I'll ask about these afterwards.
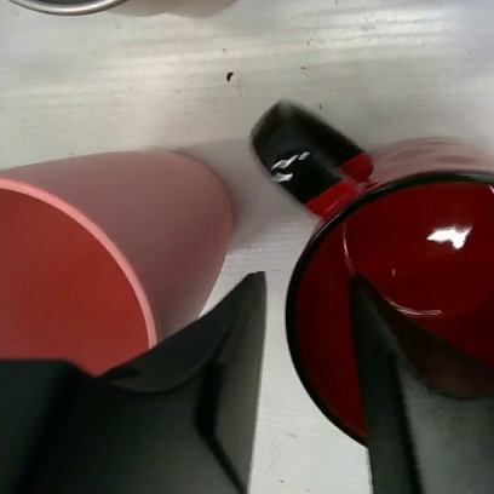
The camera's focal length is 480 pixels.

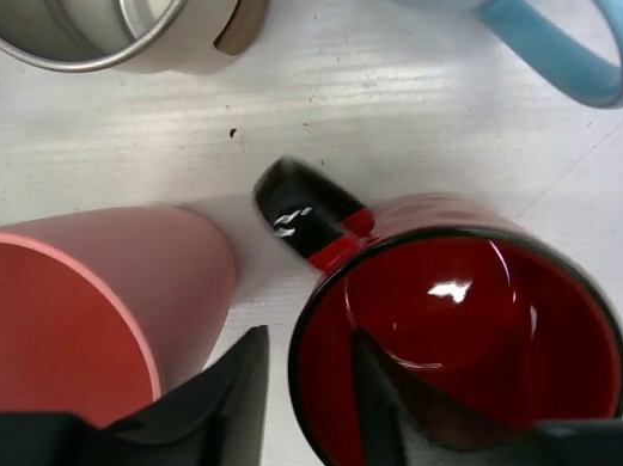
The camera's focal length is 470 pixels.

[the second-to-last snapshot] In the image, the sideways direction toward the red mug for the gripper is right.
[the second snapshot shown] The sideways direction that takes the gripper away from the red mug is left.
